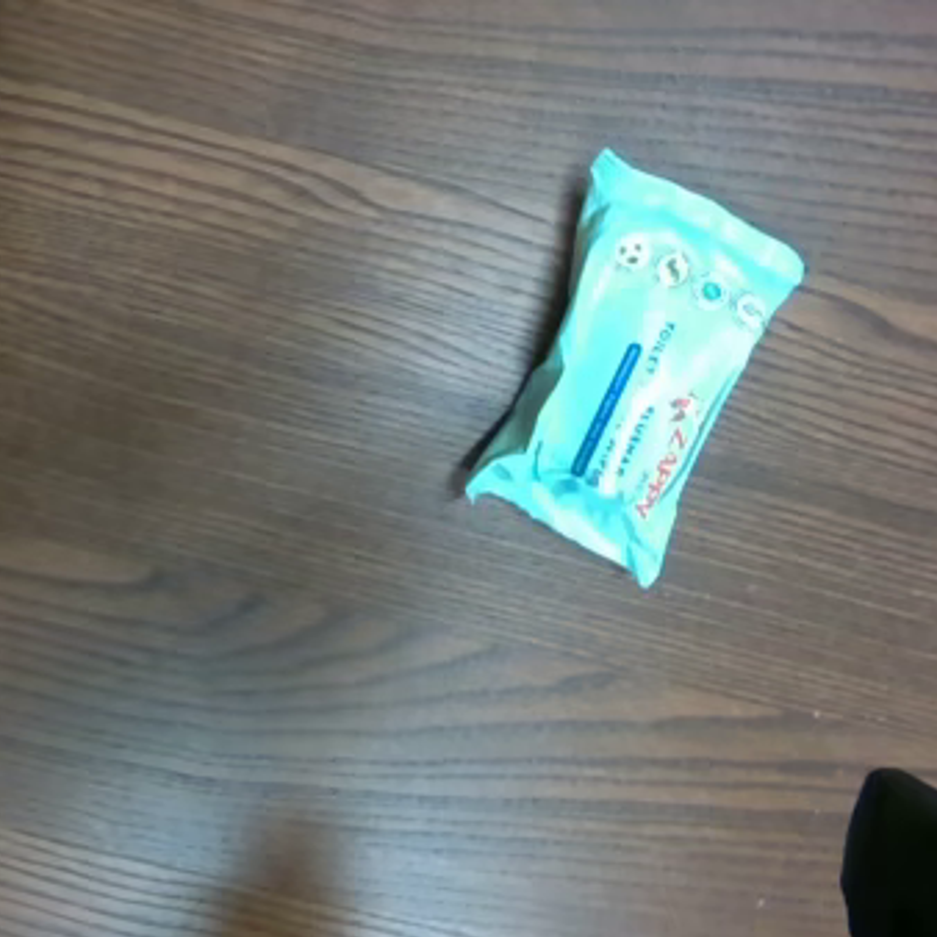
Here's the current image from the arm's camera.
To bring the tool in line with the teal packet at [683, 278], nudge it right.
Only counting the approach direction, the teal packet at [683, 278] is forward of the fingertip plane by 9.2 inches.
